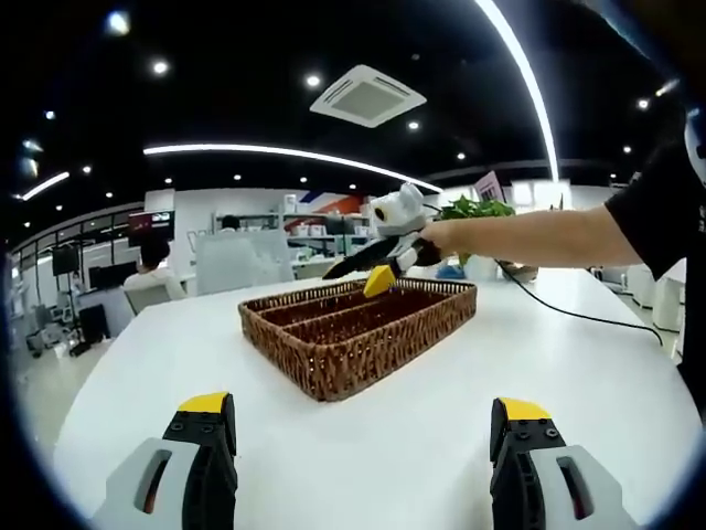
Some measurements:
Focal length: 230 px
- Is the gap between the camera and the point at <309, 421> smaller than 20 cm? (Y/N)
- Y
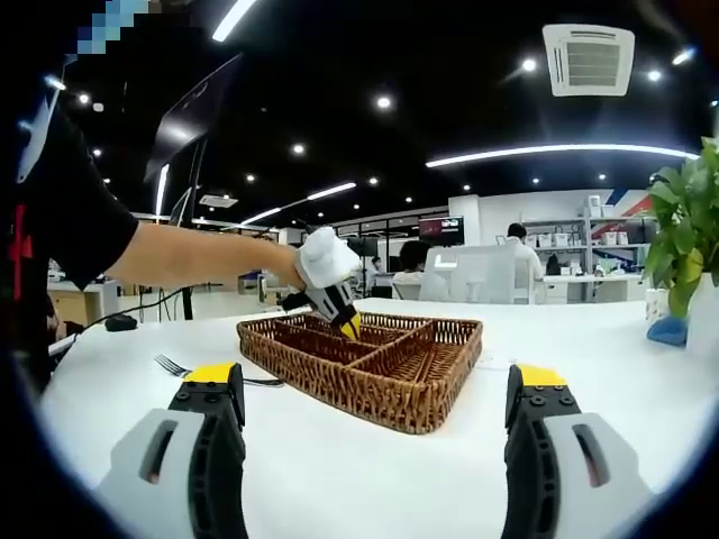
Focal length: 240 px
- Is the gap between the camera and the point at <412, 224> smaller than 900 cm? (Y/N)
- Y
